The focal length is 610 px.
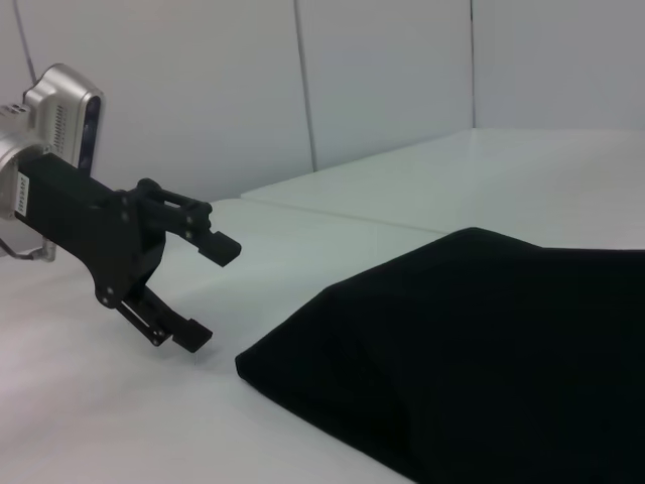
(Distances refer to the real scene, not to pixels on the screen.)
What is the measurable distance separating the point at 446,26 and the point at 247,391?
989 millimetres

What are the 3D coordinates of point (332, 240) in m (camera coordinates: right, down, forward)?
(0.004, -0.003, 0.638)

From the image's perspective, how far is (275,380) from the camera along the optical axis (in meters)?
0.367

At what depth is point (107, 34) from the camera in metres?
0.839

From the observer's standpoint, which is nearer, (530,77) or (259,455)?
(259,455)

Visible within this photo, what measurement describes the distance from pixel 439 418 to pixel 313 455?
0.217 ft

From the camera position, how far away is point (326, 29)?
1.023 metres

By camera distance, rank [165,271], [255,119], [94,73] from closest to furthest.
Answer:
[165,271] → [94,73] → [255,119]

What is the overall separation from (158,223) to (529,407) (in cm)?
22.7

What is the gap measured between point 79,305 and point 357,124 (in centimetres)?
67.8

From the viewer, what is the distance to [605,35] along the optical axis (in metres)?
1.011

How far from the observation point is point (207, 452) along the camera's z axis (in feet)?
1.014

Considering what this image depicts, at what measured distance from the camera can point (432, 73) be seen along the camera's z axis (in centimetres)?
117.5

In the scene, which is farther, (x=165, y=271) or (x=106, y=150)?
(x=106, y=150)

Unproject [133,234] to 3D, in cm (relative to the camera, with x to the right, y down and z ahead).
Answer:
(-11.4, -0.5, 36.0)

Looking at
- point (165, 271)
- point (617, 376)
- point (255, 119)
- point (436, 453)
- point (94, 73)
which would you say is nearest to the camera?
point (436, 453)

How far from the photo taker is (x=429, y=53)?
116.1 centimetres

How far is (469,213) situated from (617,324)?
11.92 inches

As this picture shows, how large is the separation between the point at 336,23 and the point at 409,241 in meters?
0.568

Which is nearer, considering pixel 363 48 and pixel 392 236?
pixel 392 236

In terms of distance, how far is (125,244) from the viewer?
0.365m

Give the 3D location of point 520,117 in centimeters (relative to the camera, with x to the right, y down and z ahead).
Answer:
(36.9, -24.1, 118.0)

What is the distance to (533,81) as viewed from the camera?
3.727 feet
